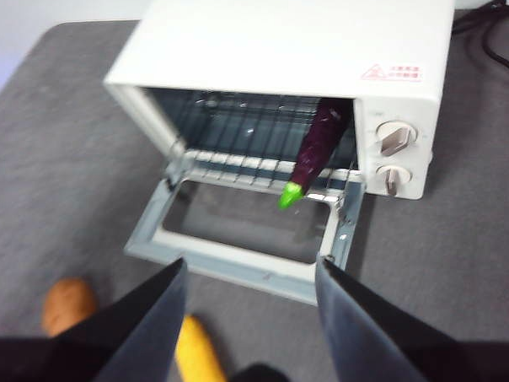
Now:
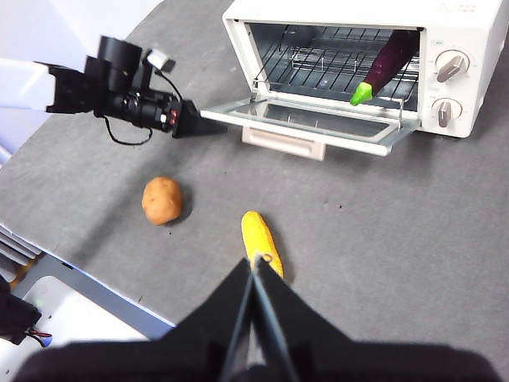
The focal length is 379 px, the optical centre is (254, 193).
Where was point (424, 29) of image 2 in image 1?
[358, 99]
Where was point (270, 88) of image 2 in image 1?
[187, 147]
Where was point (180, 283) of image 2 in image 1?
out of view
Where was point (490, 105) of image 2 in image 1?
[437, 150]
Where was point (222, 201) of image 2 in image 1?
hidden
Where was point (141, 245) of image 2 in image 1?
hidden
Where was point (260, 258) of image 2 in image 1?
moved
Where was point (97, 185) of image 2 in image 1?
out of view
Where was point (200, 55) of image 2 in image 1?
[100, 99]
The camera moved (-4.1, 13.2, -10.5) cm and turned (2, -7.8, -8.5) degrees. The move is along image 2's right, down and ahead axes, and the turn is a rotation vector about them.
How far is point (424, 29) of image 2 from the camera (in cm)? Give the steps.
Match in image 1: (358, 99)
Lens distortion: small
With the camera's turn undone = (358, 99) rotated by (-2, 7.8, 8.5) degrees = (427, 129)
Disparity in y = 129 - 29 = 100 px
Pixels from centre = 129 - 193 = -64 px
Depth = (focal length * move down - pixels from centre * move ahead) / disparity = (379 * 13.2 - (-64) * (-10.5)) / 100 = (5002.8 - 672) / 100 = 4330.8 / 100 = 43.3 cm
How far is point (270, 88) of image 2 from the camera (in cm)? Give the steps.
Match in image 1: (187, 147)
Lens distortion: small
With the camera's turn undone = (187, 147) rotated by (-2, 7.8, 8.5) degrees = (246, 155)
Disparity in y = 155 - 88 = 67 px
Pixels from centre = 155 - 193 = -38 px
Depth = (focal length * move down - pixels from centre * move ahead) / disparity = (379 * 13.2 - (-38) * (-10.5)) / 67 = (5002.8 - 399) / 67 = 4603.8 / 67 = 68.7 cm
